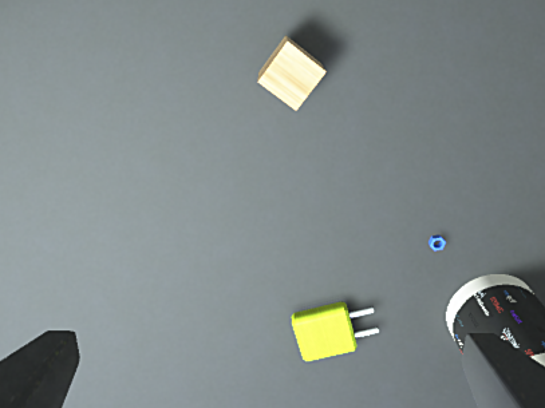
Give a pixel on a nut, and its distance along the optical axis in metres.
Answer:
(439, 245), 0.399 metres

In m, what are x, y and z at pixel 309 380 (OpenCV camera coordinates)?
(0.031, 0.145, 0.450)

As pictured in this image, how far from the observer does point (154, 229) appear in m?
0.394

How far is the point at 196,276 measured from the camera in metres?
0.409

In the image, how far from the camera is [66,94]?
35.5 centimetres

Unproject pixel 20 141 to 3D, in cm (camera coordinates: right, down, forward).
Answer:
(-16.5, -4.1, 36.7)

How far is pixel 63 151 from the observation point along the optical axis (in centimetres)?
37.0

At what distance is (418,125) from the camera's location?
367mm

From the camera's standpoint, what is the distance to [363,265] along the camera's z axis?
1.338ft

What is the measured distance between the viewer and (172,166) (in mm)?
375

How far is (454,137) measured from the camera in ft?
1.216

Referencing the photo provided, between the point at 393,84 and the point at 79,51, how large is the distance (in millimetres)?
195

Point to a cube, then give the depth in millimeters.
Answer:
(291,72), 325 millimeters

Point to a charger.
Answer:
(327, 331)
